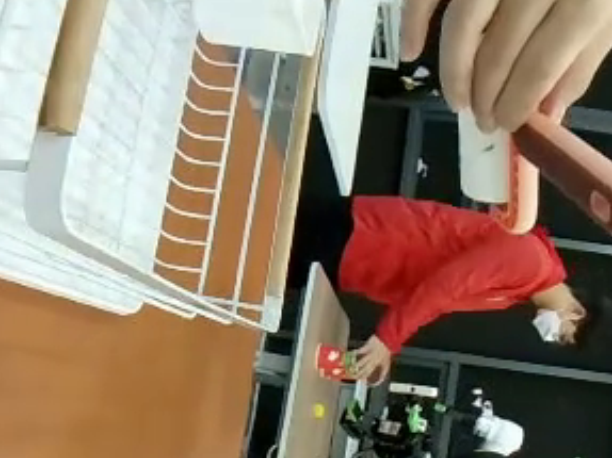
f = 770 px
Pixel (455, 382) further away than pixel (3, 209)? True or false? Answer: True.
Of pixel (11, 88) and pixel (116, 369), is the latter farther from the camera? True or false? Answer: True.
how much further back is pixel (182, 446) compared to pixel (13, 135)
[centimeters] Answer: 41.5 cm.
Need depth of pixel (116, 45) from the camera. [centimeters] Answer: 58.0 cm.
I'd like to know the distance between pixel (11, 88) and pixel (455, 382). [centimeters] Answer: 440.4 cm.
